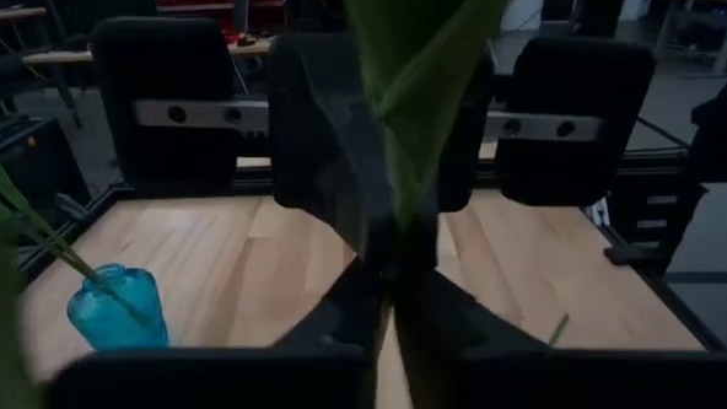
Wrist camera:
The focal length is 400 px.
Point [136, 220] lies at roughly 59.6 centimetres from the camera.
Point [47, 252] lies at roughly 50.9 centimetres from the camera.
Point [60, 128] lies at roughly 219.8 centimetres from the camera.
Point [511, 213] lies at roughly 57.7 centimetres from the camera.
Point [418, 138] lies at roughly 8.2 centimetres from the camera.
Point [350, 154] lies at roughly 10.0 centimetres from the camera.
